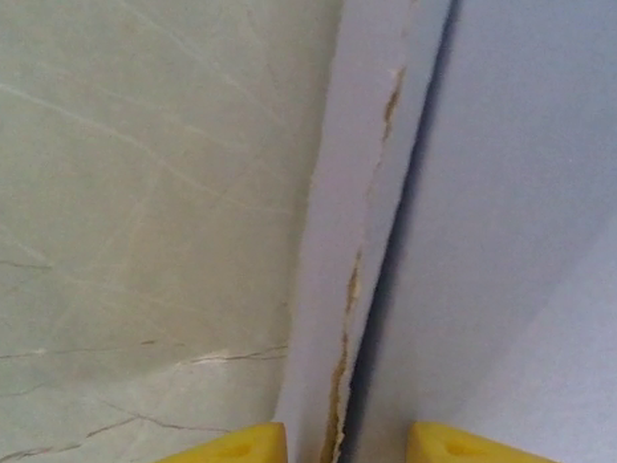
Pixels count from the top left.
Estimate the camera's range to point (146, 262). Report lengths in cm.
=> 9.7 centimetres
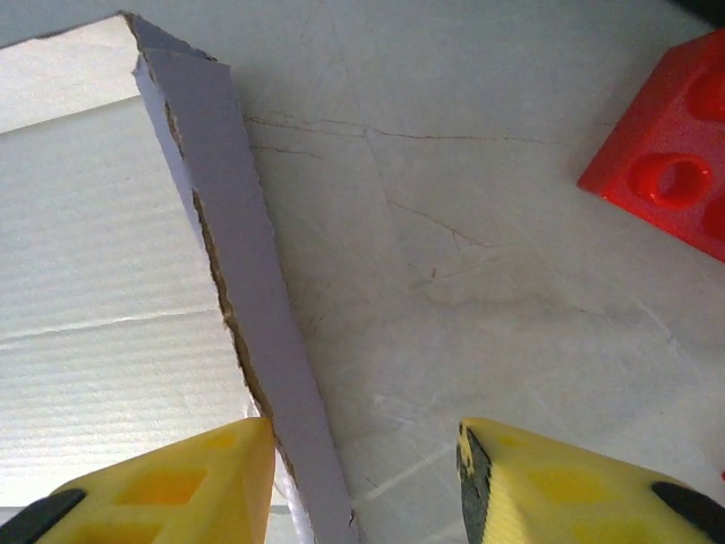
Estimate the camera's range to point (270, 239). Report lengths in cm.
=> 11.3 centimetres
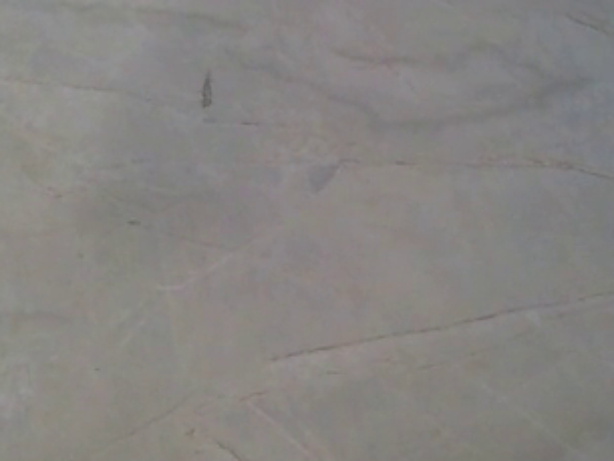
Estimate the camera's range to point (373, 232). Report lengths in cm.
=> 18.5 centimetres
